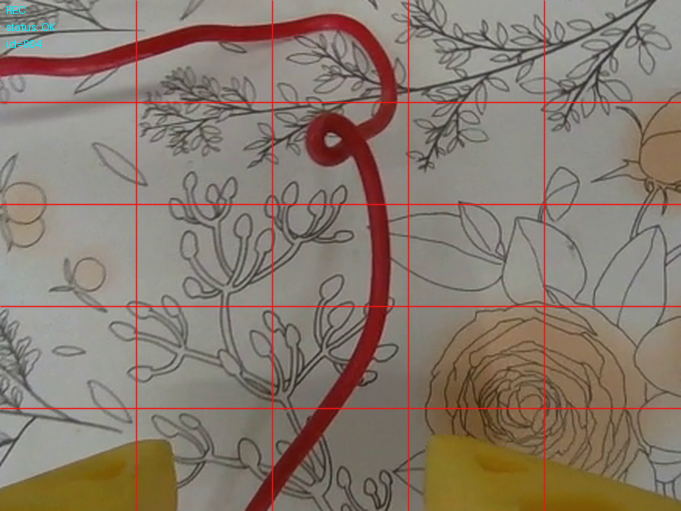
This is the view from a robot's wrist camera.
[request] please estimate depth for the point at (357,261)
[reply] 0.118 metres
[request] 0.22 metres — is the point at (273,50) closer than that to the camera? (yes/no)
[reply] yes
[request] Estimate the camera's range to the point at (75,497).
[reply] 0.072 metres
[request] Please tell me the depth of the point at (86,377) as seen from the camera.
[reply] 0.119 metres
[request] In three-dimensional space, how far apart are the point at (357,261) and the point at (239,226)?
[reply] 0.024 metres
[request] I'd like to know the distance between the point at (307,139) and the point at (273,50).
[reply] 0.019 metres
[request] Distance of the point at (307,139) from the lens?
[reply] 0.118 metres
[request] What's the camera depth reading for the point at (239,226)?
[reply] 0.118 metres
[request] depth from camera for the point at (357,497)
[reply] 0.117 metres
